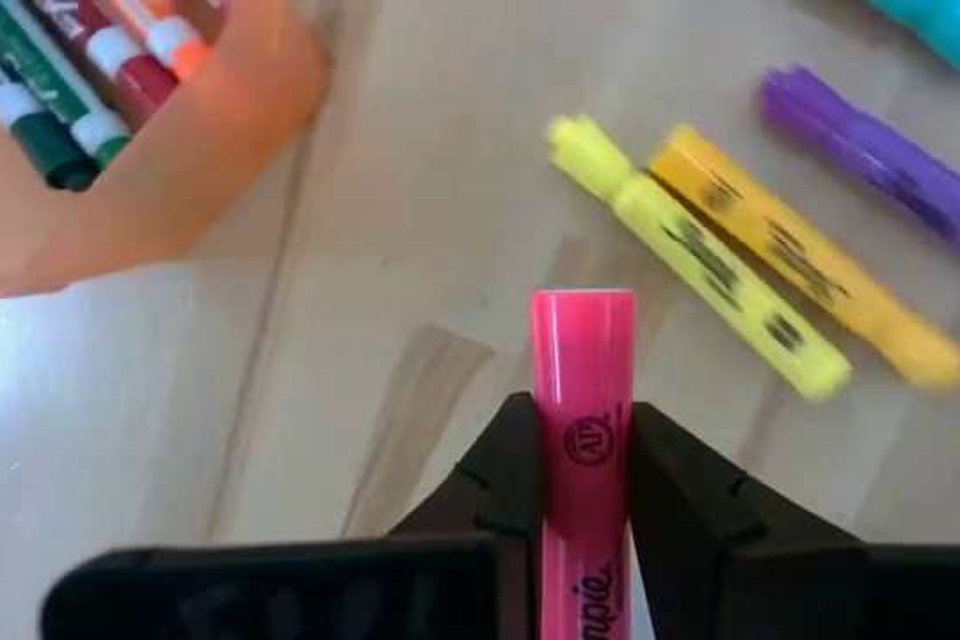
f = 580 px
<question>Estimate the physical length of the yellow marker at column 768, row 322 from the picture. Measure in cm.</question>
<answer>approx. 12.5 centimetres</answer>
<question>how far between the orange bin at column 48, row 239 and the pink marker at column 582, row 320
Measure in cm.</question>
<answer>approx. 15.9 centimetres</answer>
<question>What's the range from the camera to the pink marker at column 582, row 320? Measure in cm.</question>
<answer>approx. 9.0 centimetres</answer>
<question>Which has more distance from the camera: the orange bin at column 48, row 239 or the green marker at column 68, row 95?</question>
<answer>the green marker</answer>
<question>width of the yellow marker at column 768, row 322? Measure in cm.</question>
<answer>approx. 1.6 centimetres</answer>
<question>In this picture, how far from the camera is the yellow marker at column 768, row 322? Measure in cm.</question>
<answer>approx. 18.5 centimetres</answer>
